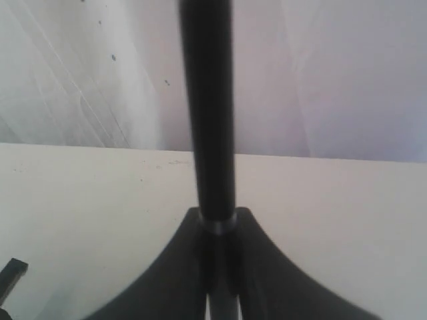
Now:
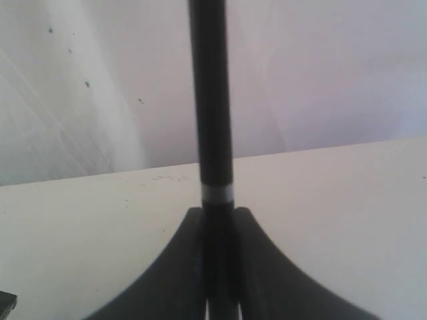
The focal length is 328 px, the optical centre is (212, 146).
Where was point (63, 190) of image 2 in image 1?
[79, 159]
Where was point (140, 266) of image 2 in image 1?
[151, 251]
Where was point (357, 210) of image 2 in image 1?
[374, 230]
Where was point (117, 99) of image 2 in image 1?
[141, 76]
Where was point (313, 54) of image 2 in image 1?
[351, 60]
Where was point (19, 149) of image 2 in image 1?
[38, 109]
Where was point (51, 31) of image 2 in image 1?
[83, 1]
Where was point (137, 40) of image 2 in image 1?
[170, 20]
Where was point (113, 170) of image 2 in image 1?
[129, 143]
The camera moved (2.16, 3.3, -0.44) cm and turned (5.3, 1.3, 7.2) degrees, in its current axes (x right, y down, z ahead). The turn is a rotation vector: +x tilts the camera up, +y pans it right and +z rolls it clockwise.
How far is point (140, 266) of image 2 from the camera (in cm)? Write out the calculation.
Same point in image 1: (151, 251)
Lens distortion: small
With the camera's turn undone = (151, 251) rotated by (-5.3, -1.3, -7.2) degrees = (157, 294)
Shift in y = 294 - 266 = 28 px
Pixels from centre = 294 - 146 = 148 px
Depth = (focal length × move down - pixels from centre × move ahead) / shift = (328 × 3.3 - 148 × (-0.44)) / 28 = (1082.4 - (-65.12)) / 28 = 1147.52 / 28 = 41.0 cm
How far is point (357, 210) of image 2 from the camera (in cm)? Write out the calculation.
Same point in image 1: (374, 230)
Lens distortion: small
With the camera's turn undone = (374, 230) rotated by (-5.3, -1.3, -7.2) degrees = (380, 241)
Shift in y = 241 - 210 = 31 px
Pixels from centre = 241 - 146 = 95 px
Depth = (focal length × move down - pixels from centre × move ahead) / shift = (328 × 3.3 - 95 × (-0.44)) / 31 = (1082.4 - (-41.8)) / 31 = 1124.2 / 31 = 36.3 cm
